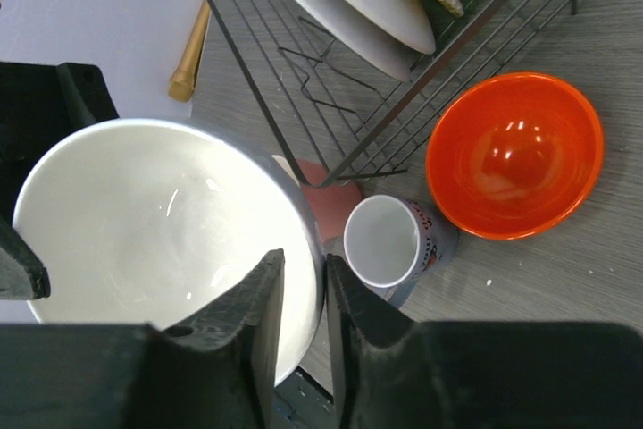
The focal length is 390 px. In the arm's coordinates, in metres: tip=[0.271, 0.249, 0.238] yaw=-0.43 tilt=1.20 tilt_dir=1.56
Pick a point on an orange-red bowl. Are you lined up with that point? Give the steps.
Orange-red bowl: pixel (517, 142)
Spot straight below the gripper: (302, 259)
Gap right in the image ≈ 0.020 m
Gap up in the image ≈ 0.087 m
Image right, in the arm's axes = (cos(yaw), sin(yaw)) = (cos(-0.43), sin(-0.43)) = (0.909, -0.417)
Image up, in the arm's axes = (-sin(yaw), cos(yaw)) = (0.417, 0.909)
Move = gap right × image right + gap up × image up = 0.020 × (0.909, -0.417) + 0.087 × (0.417, 0.909) = (0.054, 0.071) m
Goal = tip + move = (0.271, 0.249) + (0.054, 0.071) = (0.325, 0.320) m
Distance to move = √(0.054² + 0.071²) = 0.089 m
Lined up (within 0.02 m)? 0.089 ≥ 0.02, so no
